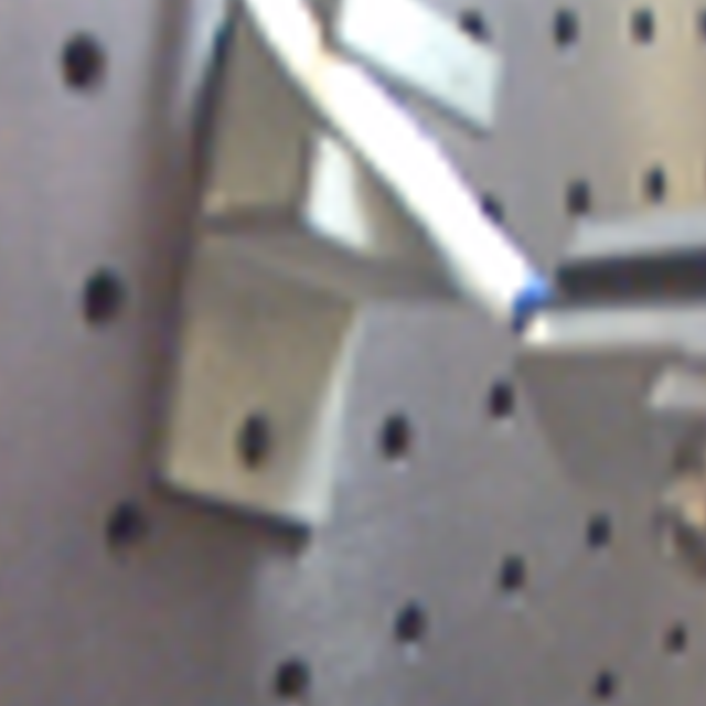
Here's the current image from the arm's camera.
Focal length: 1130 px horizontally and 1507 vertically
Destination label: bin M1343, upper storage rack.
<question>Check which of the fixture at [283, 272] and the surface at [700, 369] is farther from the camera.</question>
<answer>Looks like the fixture at [283, 272].</answer>
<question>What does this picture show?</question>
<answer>It shows a blurry close view of pale, metal-looking bracket pieces and a bright white diagonal strip in front of grey surfaces dotted with dark holes.</answer>
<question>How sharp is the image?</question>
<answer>Blurry and low in detail.</answer>
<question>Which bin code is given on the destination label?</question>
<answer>The bin code is M1343.</answer>
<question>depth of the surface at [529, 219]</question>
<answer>Roughly 7.9 in from the viewpoint.</answer>
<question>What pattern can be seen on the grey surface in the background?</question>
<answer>It has spaced-out rows of small dark round holes.</answer>
